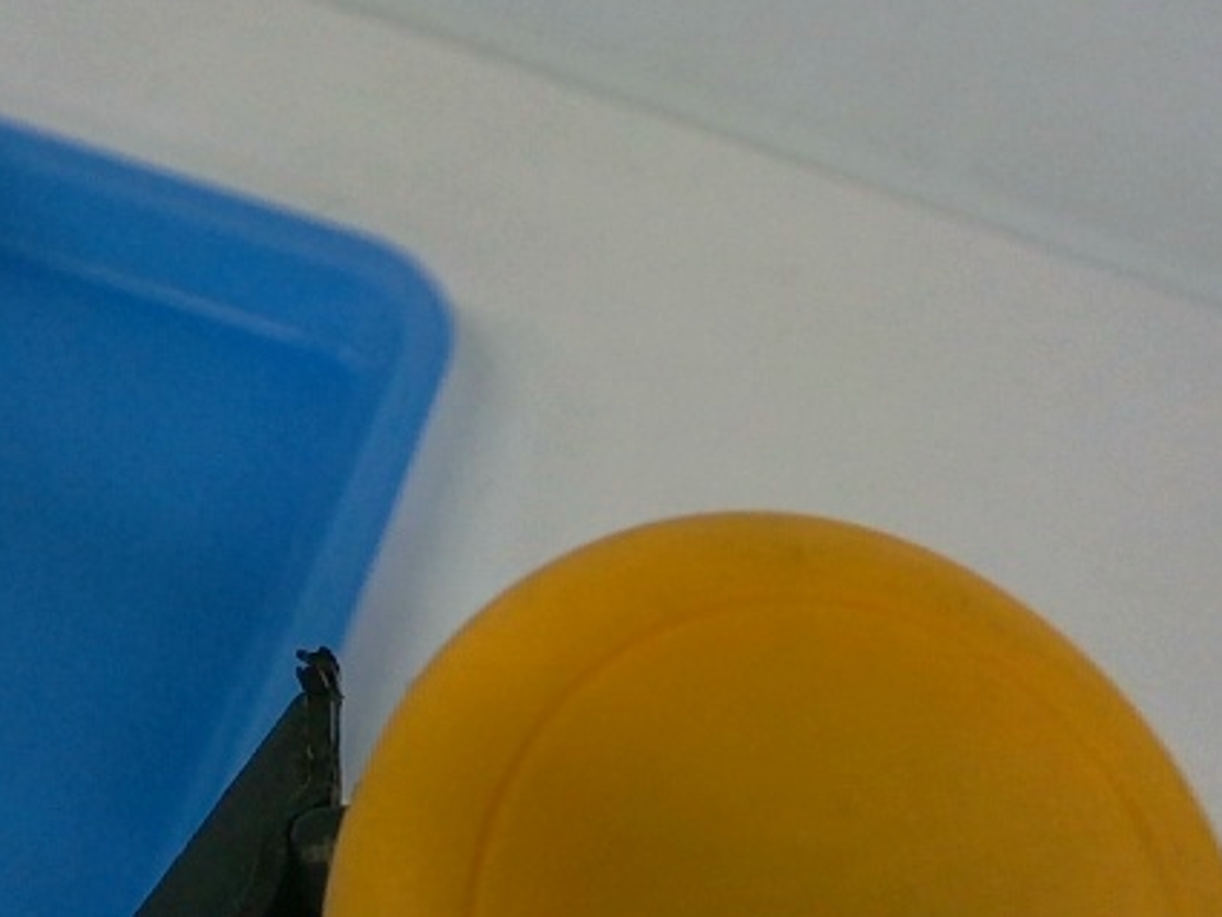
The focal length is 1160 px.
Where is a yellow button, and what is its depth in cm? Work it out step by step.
Location: (800, 840)
Edge pixels: (343, 826), (1209, 826)
Apparent size = 1209 - 343 = 866 px
Physical size ≈ 4.9 cm
Depth = focal length * physical size / apparent size = 1160 * 4.9 / 866 = 6.6 cm
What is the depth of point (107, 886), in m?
0.259
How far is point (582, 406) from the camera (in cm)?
35.1
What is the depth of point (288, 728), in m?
0.088
